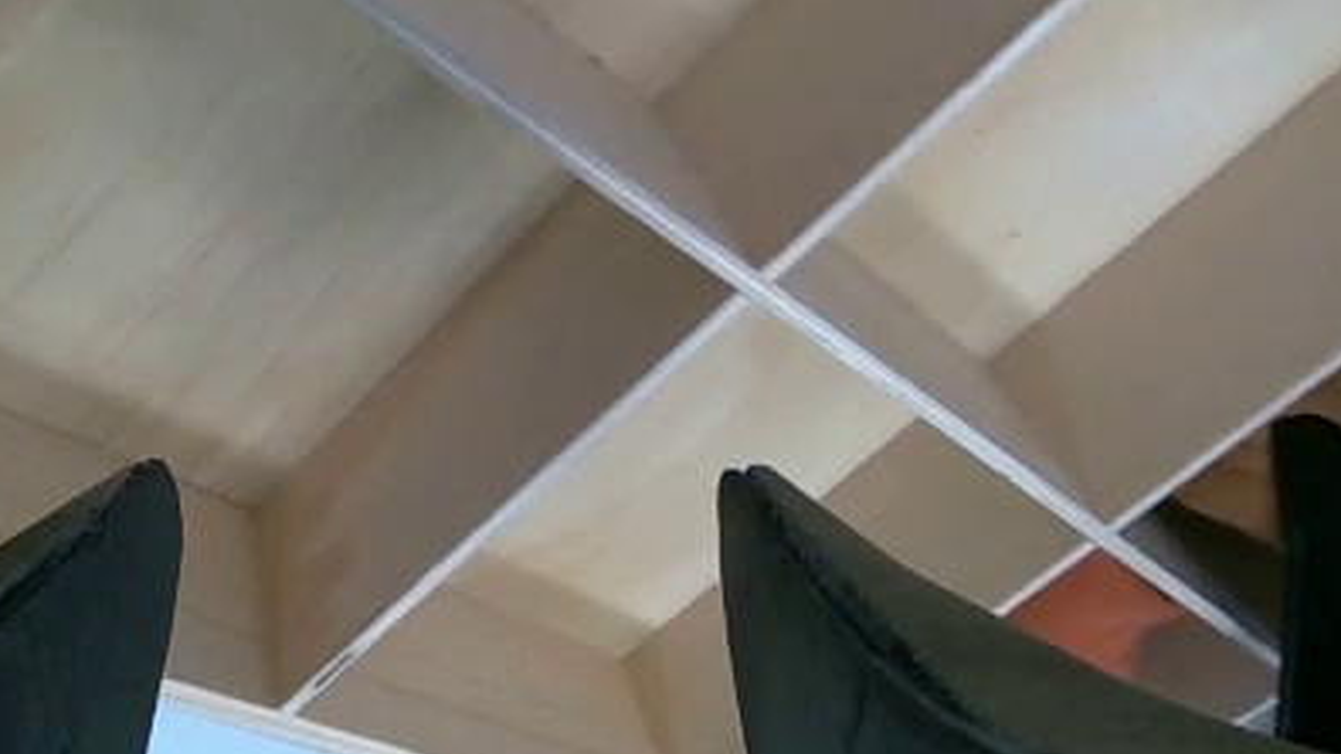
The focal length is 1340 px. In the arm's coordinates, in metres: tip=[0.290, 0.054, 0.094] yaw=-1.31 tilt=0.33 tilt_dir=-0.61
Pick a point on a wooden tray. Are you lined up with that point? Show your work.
Wooden tray: at (493, 28)
Going straight down, the gripper lands at: (343, 132)
Error right in the picture ≈ 0.019 m
Error up in the picture ≈ 0.027 m
Picture right, in the arm's axes = (cos(yaw), sin(yaw)) = (cos(-1.31), sin(-1.31)) = (0.258, -0.966)
Picture up, in the arm's axes = (-sin(yaw), cos(yaw)) = (0.966, 0.258)
Move = error right × picture right + error up × picture up = 0.019 × (0.258, -0.966) + 0.027 × (0.966, 0.258) = (0.031, -0.011) m
Target = tip + move = (0.290, 0.054) + (0.031, -0.011) = (0.321, 0.043) m
Length of the move = √(0.031² + (-0.011)²) = 0.033 m
Lined up (within 0.02 m)? 0.033 ≥ 0.02, so no
